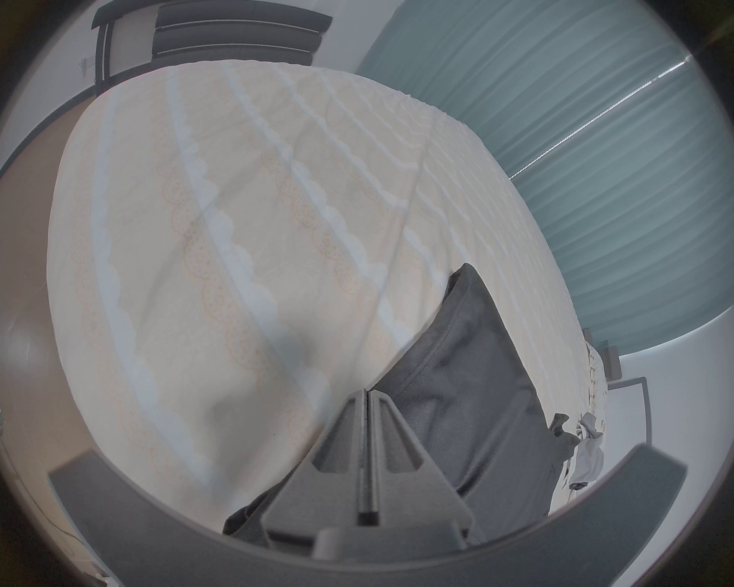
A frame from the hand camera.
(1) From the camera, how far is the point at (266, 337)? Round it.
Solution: approximately 10 centimetres
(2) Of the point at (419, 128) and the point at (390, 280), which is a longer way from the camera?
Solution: the point at (419, 128)
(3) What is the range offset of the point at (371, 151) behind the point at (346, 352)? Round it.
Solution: approximately 9 centimetres
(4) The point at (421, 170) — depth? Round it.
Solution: approximately 25 centimetres
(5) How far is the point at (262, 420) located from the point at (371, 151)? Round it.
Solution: approximately 27 centimetres
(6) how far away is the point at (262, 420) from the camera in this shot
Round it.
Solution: approximately 9 centimetres
